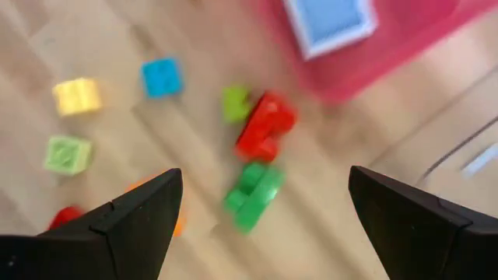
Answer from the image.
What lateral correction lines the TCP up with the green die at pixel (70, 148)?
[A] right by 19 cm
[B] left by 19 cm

B

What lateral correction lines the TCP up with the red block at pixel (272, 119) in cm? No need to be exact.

right by 1 cm

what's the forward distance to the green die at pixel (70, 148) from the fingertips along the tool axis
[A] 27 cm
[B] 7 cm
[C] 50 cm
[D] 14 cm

D

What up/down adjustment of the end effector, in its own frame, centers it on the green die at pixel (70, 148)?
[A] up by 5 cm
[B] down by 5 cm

B

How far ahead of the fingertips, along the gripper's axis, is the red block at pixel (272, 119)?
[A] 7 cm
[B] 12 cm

B

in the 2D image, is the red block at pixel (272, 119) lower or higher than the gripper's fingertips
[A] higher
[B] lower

A

